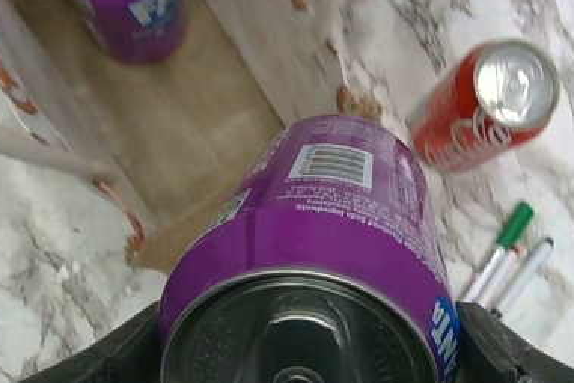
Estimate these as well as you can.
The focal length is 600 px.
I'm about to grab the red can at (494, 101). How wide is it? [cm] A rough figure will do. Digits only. 6
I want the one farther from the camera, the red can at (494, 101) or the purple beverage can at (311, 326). red can
